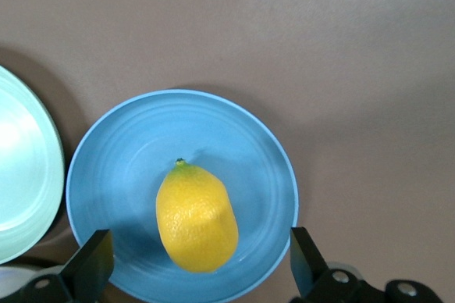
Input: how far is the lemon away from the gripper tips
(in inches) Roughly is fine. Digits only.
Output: 2
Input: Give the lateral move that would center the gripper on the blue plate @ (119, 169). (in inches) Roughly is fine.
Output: left: 3
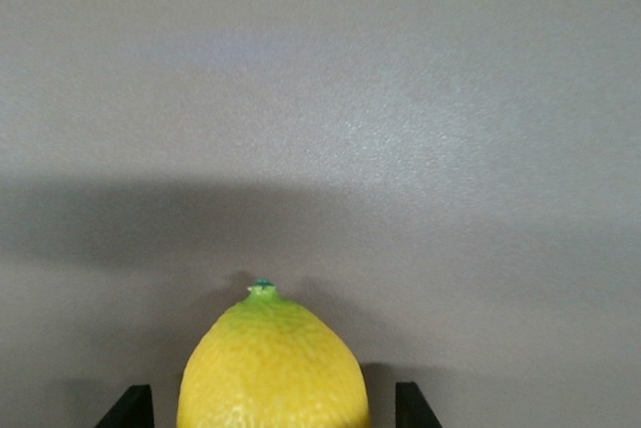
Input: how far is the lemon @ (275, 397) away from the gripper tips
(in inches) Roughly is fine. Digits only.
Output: 2
